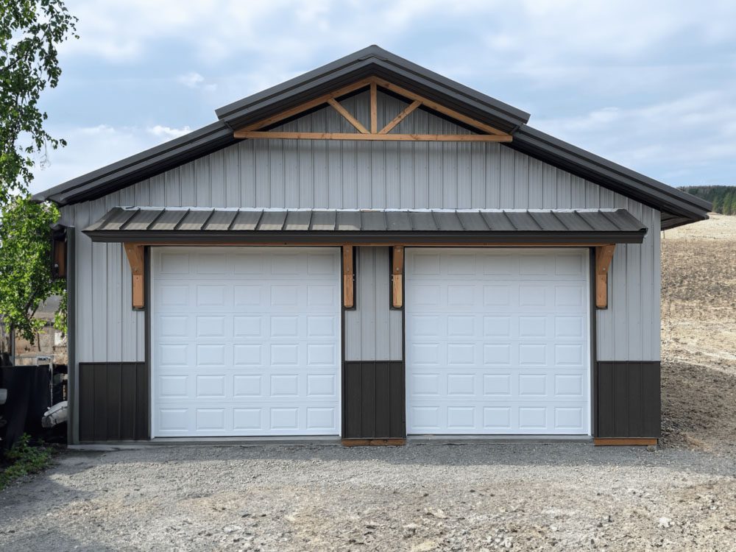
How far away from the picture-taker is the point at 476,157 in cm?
729

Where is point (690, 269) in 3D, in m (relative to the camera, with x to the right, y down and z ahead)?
(15.80, -0.34, 28.44)

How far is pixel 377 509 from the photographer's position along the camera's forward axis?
4.96 meters

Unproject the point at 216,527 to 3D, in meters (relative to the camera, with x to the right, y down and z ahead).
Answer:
(-1.21, 2.00, 4.63)

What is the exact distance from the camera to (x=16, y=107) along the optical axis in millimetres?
7250

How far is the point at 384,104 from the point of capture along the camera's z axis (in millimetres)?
7281

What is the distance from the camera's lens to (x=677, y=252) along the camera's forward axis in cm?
3303

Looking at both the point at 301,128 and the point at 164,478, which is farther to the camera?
the point at 301,128

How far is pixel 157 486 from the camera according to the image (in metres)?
5.59

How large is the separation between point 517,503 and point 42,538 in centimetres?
387

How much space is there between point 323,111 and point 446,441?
4.35m

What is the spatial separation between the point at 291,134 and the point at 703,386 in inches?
334

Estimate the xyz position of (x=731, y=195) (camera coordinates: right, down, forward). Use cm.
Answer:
(3930, -872, 6284)

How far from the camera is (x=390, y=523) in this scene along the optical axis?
4.68 m

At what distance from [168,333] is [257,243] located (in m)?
1.71

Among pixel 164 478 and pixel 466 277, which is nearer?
pixel 164 478

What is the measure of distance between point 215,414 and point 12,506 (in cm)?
239

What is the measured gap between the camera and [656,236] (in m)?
7.20

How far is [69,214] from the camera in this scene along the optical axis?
7.06m

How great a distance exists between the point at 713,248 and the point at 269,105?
34698mm
